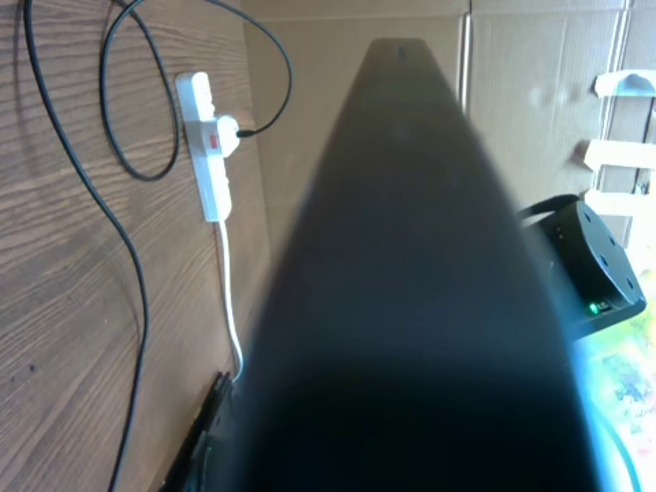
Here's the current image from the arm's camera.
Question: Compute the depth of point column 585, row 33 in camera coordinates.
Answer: 33.1 inches

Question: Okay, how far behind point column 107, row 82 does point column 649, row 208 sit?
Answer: 20.7 inches

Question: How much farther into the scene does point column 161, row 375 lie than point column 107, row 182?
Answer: 3.7 inches

